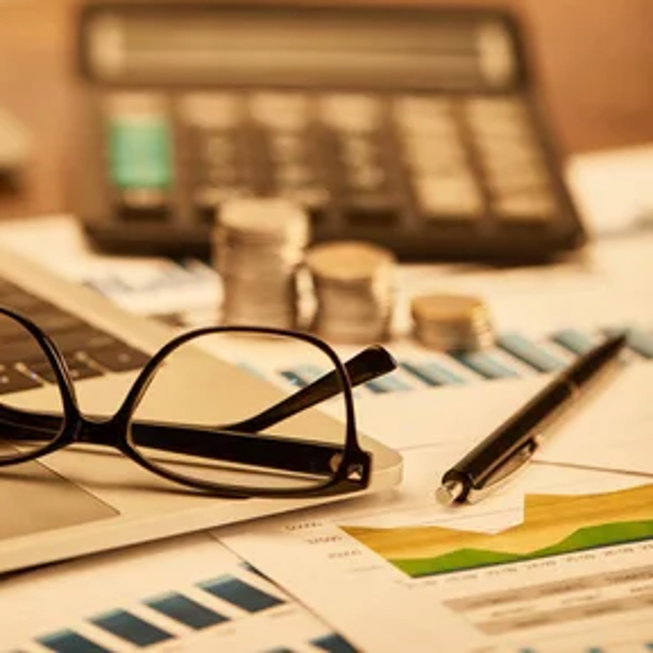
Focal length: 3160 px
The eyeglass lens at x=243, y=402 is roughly 6 cm across.
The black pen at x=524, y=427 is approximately 1 cm in width.
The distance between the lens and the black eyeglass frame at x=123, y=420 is 81 cm.
